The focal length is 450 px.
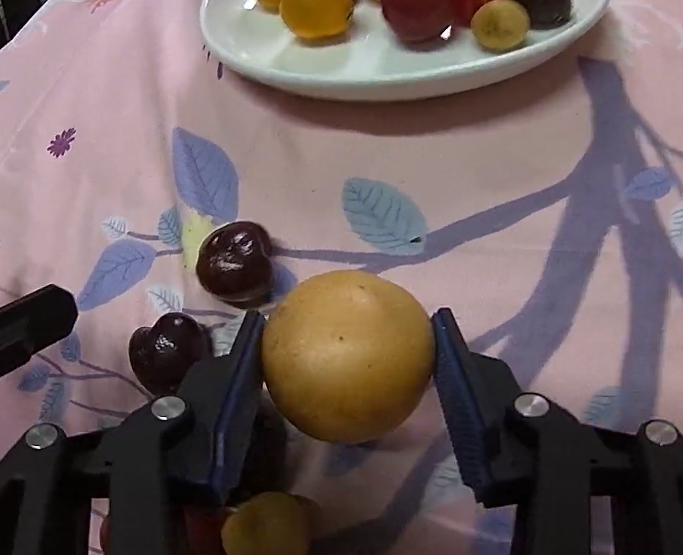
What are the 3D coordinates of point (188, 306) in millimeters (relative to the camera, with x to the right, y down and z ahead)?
(-63, 13, 178)

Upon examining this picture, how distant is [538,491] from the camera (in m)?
0.058

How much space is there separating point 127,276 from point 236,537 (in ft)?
0.418

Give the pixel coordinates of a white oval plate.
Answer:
[357, 73]

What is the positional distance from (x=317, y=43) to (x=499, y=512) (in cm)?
24.5

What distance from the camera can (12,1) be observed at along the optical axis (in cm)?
110.6

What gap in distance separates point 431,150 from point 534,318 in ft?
0.285

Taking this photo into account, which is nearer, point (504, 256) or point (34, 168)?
point (504, 256)

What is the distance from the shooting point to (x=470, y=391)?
8.4 cm

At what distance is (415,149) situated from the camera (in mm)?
191

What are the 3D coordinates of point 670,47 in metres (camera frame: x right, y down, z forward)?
(0.189, -0.122, 0.179)

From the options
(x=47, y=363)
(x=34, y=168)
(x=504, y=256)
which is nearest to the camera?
(x=504, y=256)

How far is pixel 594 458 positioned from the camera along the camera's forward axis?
2.60 inches

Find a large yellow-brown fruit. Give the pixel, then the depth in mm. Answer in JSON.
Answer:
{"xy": [347, 355], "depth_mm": 100}

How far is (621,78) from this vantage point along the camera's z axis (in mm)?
181

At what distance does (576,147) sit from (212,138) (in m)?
0.180

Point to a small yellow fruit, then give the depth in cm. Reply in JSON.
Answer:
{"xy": [266, 531], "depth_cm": 11.7}

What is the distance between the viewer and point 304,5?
0.210 meters

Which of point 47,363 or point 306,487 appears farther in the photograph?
point 47,363

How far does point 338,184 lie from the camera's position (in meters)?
0.191
